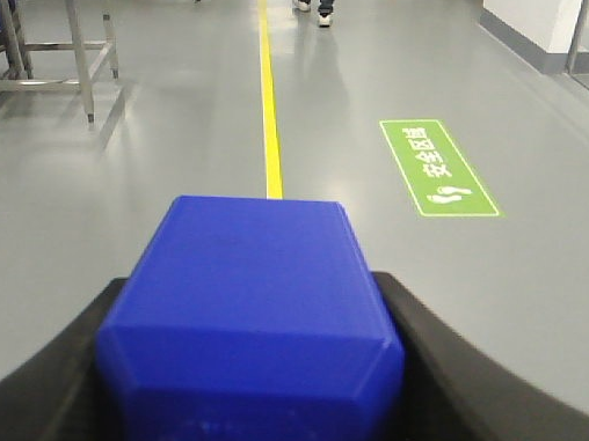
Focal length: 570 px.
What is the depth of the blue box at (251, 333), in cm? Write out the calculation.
Actual size ≈ 4.4 cm
Edge pixels: (97, 333), (395, 333)
Size in pixels = 395 - 97 = 298 px
Distance = focal length · actual size / size in pixels = 570 · 4.4 / 298 = 8.4 cm
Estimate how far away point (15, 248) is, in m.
1.79
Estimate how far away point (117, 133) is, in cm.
248.0
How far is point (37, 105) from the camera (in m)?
2.75
